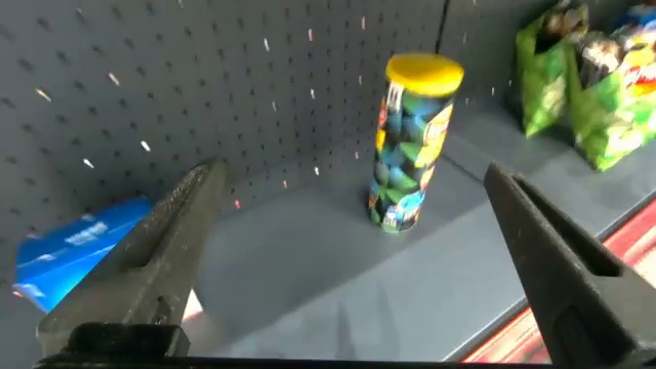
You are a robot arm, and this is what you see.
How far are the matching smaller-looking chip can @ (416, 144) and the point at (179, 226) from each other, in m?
0.297 m
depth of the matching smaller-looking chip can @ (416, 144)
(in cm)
34.8 cm
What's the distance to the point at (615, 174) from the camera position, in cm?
54.7 cm
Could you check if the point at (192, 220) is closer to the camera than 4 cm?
No
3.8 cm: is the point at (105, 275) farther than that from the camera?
Yes
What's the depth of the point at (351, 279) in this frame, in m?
0.376 m
